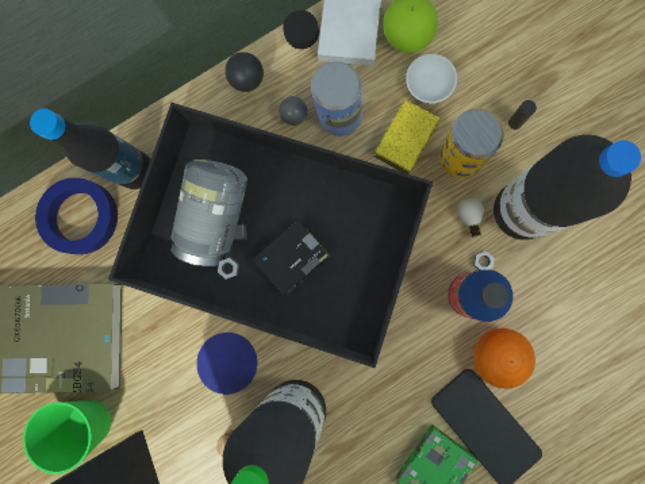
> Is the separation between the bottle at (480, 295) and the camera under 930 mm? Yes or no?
Yes
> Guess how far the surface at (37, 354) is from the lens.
785 mm
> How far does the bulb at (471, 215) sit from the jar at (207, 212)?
362 mm
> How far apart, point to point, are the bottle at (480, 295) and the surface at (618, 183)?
201 mm
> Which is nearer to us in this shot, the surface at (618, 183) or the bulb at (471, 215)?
The surface at (618, 183)
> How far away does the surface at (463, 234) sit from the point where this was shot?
778 mm
